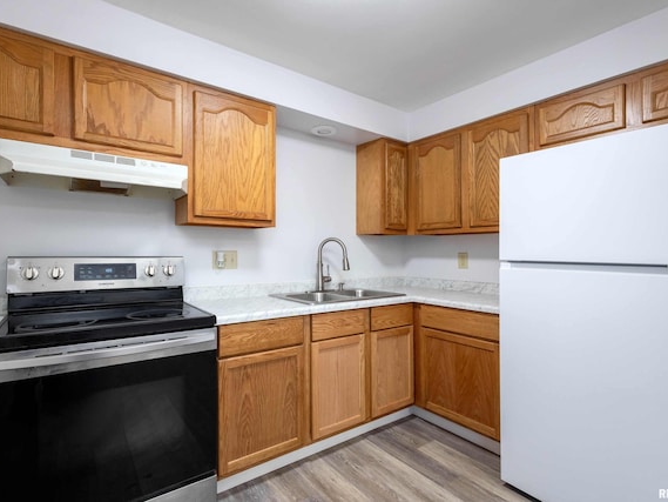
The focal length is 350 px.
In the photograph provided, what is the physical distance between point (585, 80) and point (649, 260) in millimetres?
1170

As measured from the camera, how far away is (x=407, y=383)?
242cm

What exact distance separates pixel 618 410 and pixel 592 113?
1.49m

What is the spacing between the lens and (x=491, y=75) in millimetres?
2324

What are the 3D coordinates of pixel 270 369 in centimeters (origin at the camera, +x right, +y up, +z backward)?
(-33, -61, -179)

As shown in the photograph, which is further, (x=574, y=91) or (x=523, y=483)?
(x=574, y=91)

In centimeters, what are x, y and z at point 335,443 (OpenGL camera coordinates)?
(0, -115, -211)

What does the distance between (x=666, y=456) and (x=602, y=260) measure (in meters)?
0.69

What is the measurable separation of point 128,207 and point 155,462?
4.13 ft

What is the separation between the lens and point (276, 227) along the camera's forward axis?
96.4 inches

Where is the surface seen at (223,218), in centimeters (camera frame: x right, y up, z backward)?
(-61, 18, -191)

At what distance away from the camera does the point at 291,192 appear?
8.30 feet

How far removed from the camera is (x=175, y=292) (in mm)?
1899

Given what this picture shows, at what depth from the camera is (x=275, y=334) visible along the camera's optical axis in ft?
5.90

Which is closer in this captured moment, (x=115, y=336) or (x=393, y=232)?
(x=115, y=336)

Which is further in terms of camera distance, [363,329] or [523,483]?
[363,329]

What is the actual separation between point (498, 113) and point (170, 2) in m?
1.96

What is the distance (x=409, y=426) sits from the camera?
2.37 m

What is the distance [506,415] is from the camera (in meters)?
1.70

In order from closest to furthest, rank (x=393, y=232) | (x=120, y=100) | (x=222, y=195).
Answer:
(x=120, y=100) < (x=222, y=195) < (x=393, y=232)

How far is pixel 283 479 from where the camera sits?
1798 mm

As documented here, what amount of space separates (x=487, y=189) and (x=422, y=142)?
27.8 inches

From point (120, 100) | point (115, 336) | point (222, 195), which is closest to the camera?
point (115, 336)
